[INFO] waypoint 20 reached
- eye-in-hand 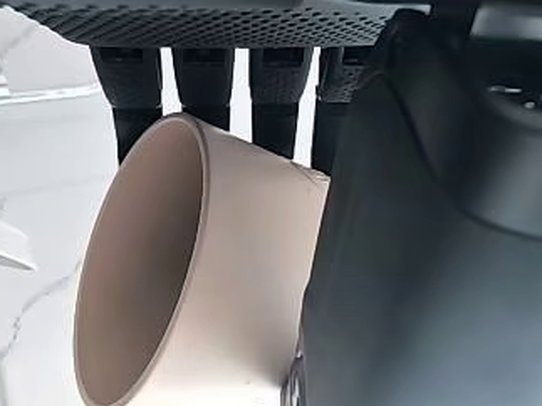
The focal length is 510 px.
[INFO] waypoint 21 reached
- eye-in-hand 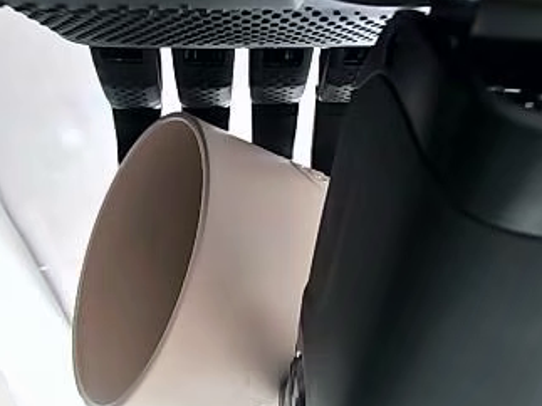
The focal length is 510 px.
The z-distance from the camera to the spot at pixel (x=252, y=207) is 11.6 cm.
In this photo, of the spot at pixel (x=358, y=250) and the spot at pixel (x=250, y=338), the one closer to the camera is the spot at pixel (x=358, y=250).
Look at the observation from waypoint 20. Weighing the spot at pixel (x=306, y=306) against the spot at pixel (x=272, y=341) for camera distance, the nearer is the spot at pixel (x=306, y=306).
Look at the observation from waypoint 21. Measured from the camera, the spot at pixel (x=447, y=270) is 6.1 cm away.
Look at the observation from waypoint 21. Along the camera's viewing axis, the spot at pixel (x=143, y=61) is 12.9 cm out.
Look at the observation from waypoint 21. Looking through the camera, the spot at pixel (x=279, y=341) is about 11.4 cm away.
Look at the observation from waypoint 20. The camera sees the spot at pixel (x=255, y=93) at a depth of 15.2 cm.
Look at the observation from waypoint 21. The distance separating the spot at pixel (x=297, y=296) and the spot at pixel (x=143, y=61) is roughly 7.1 cm.
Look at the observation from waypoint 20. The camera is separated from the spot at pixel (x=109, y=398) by 13.1 cm.
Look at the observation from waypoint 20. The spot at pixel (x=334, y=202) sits 7.3 cm from the camera.
